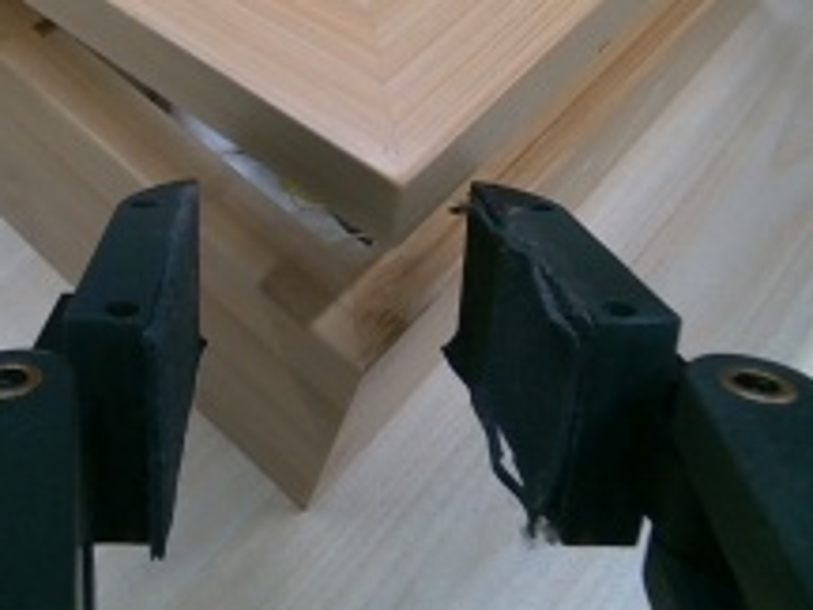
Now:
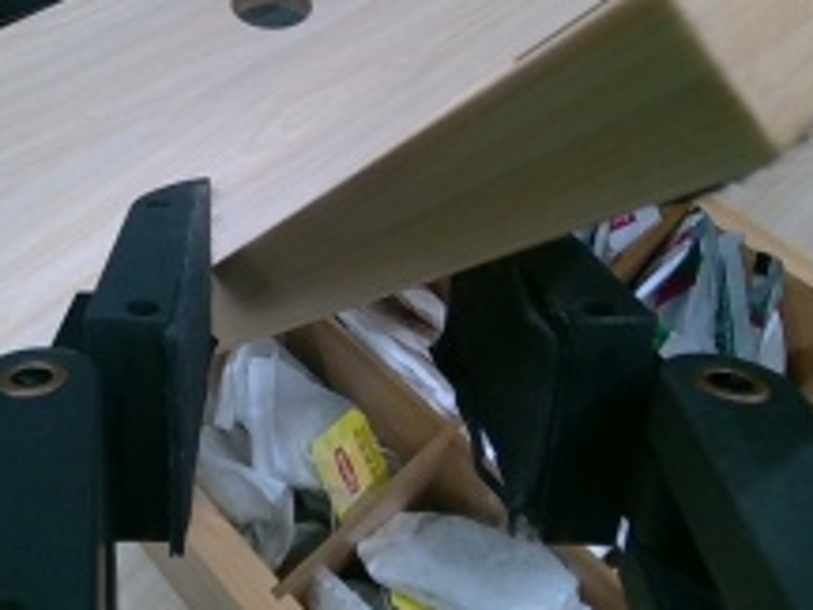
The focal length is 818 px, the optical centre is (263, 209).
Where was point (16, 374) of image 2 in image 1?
on the gripper
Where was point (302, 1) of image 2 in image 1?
out of view
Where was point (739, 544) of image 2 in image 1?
on the gripper
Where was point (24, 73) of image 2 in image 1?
out of view
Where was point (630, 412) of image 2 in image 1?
on the gripper
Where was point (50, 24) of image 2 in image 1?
out of view
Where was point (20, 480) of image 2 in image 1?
on the gripper
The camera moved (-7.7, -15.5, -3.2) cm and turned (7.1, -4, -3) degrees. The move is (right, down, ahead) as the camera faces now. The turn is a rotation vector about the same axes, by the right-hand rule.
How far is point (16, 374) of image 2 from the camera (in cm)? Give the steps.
Match in image 1: it moves with the camera, so can't triangulate
Estimated depth ≈ 7.1 cm
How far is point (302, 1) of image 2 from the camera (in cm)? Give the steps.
Match in image 1: out of view, so can't triangulate
Estimated depth ≈ 51.0 cm
